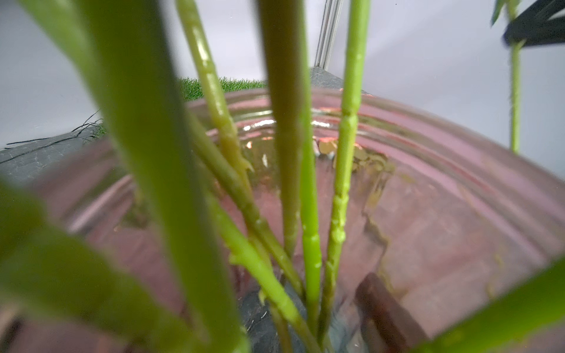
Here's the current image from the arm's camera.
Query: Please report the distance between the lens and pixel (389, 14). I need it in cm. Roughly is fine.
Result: 51 cm
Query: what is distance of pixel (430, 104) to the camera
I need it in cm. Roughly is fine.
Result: 52 cm
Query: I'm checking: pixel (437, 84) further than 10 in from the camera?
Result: Yep
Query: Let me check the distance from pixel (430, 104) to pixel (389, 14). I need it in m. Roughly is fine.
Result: 0.25 m
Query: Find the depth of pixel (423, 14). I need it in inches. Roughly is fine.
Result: 18 in
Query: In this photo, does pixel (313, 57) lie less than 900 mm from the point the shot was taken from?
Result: Yep
